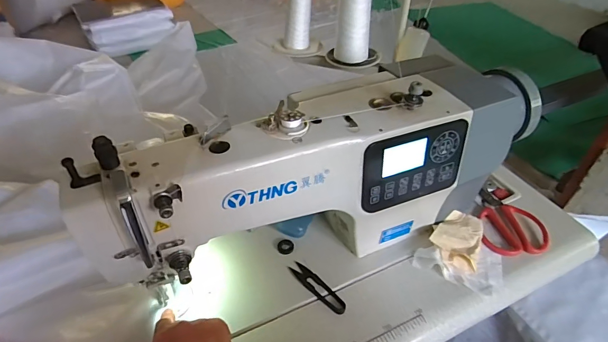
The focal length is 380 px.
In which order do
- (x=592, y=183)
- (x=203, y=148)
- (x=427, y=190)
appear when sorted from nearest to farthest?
(x=203, y=148), (x=427, y=190), (x=592, y=183)

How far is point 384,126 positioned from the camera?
435mm

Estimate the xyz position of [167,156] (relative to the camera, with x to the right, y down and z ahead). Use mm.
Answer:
(-138, -15, 382)

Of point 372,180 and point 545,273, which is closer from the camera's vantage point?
point 372,180

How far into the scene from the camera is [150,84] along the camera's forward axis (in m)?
1.685

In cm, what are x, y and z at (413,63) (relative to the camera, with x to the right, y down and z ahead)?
(17.8, -17.4, 61.4)

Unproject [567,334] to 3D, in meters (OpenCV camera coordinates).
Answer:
(0.486, 0.302, 0.697)

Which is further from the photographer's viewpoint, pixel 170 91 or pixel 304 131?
pixel 170 91

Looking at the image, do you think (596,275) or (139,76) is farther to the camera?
(139,76)

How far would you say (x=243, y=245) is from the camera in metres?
0.583

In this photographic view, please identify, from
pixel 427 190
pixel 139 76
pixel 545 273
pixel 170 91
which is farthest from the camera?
pixel 139 76

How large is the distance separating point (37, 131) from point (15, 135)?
55 millimetres

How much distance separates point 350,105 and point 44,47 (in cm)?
185.4

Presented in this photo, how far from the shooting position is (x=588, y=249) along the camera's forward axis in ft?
1.992

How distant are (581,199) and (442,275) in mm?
1315

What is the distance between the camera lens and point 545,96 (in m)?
1.640

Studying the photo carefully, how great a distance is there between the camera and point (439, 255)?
0.554m

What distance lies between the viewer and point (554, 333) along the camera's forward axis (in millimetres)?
703

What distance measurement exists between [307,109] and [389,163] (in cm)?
11.8

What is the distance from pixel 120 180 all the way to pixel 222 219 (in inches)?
4.72

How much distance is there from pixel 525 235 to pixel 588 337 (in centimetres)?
27.0

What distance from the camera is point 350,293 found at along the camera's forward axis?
0.522 metres

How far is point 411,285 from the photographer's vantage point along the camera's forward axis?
0.537 meters
